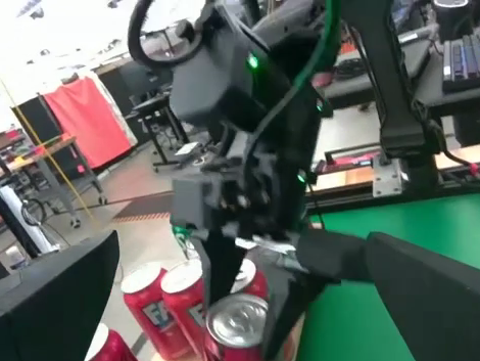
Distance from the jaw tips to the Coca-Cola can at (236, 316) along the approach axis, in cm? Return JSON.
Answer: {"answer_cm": 11.3}
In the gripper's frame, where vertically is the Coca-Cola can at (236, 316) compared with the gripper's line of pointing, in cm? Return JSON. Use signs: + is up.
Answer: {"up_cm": -12.9}
